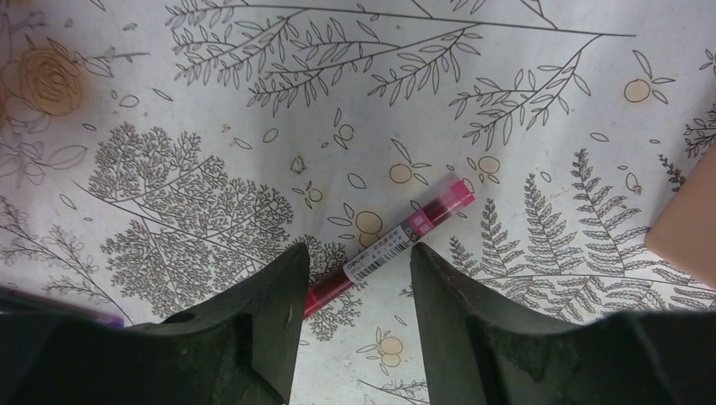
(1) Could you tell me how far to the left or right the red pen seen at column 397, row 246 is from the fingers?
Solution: 1.5 centimeters right
